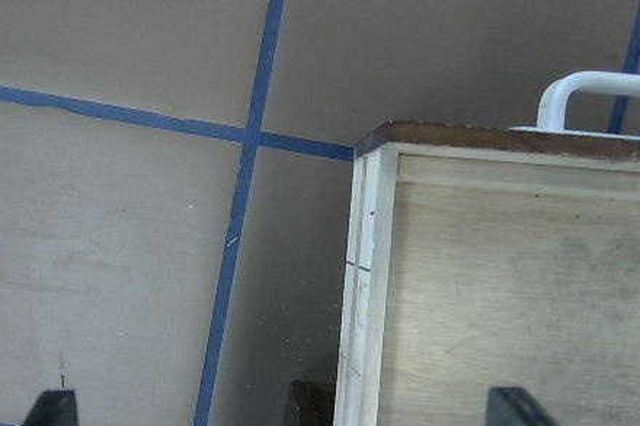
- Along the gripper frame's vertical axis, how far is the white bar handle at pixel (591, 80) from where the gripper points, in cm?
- Up 7.5 cm.
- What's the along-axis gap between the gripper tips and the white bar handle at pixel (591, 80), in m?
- 0.223 m.
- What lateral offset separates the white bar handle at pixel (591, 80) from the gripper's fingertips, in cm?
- Right 17.3 cm.
